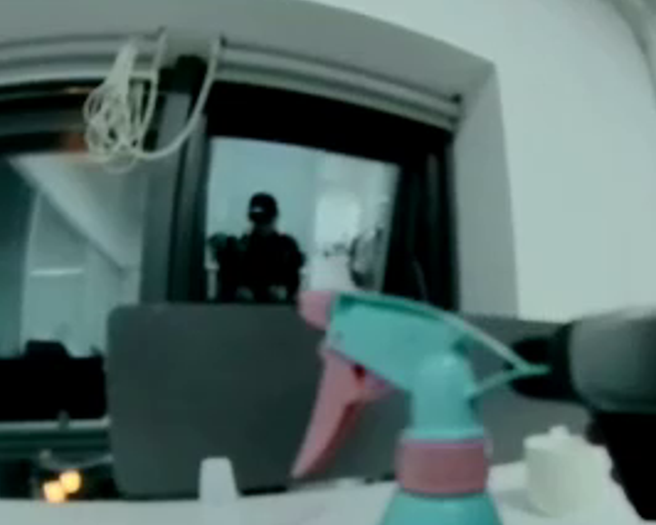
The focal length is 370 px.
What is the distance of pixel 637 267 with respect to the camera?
3.134ft

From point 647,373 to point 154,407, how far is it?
48.7 cm

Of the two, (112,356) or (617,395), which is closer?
(617,395)

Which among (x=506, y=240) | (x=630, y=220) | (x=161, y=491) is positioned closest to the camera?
(x=161, y=491)

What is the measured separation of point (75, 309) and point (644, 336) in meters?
1.224

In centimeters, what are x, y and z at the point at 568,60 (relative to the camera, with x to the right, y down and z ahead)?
(79.3, -77.4, 113.6)

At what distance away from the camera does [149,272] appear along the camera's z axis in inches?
32.79

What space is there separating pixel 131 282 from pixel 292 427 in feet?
2.474

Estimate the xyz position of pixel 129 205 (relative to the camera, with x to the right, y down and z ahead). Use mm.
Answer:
(-545, -172, 1034)

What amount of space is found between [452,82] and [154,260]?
93.4cm

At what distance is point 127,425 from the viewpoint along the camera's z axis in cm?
41.4

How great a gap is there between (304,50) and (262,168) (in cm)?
39.9

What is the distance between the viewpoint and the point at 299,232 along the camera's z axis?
1242 mm

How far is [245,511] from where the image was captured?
1.229 ft

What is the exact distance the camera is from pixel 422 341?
0.370 feet

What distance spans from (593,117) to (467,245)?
27.06 inches

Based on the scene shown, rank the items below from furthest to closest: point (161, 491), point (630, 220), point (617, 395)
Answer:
point (630, 220)
point (161, 491)
point (617, 395)

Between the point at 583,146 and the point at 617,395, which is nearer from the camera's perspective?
the point at 617,395

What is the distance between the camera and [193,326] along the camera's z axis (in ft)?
1.508

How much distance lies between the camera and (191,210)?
0.961 m

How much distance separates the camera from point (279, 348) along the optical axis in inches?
18.57

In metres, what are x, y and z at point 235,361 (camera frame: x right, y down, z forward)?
(-0.118, 0.118, 0.456)

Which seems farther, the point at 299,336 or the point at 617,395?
the point at 299,336
